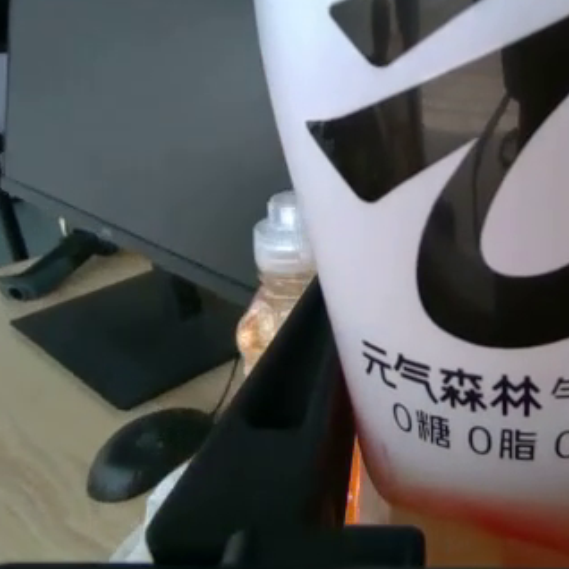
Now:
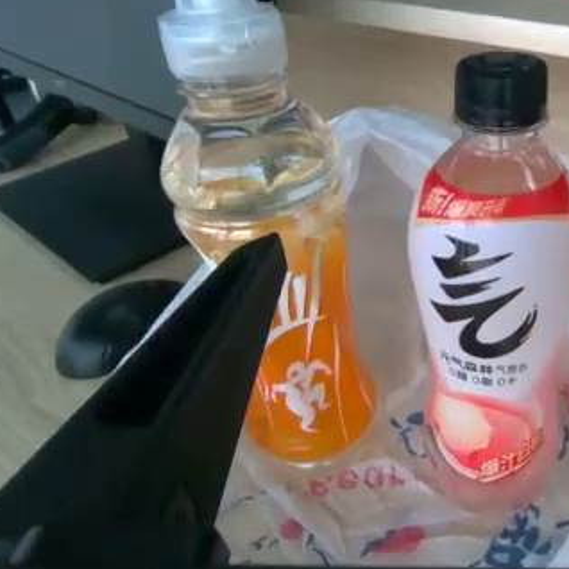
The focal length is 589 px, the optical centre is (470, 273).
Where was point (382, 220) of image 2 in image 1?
hidden
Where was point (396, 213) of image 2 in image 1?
hidden
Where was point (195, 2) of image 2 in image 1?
[282, 222]
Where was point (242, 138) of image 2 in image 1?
hidden
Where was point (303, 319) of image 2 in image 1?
hidden
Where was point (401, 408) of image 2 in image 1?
hidden
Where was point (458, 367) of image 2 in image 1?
hidden
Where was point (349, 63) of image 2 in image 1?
hidden
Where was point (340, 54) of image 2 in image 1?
hidden
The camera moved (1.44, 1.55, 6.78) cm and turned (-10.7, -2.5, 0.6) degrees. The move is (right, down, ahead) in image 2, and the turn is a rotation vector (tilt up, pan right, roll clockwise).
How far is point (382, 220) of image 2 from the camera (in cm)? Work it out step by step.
Match in image 1: hidden, so can't triangulate
Depth: about 34.2 cm
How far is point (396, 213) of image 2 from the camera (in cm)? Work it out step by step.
Match in image 1: hidden, so can't triangulate
Depth: about 33.7 cm
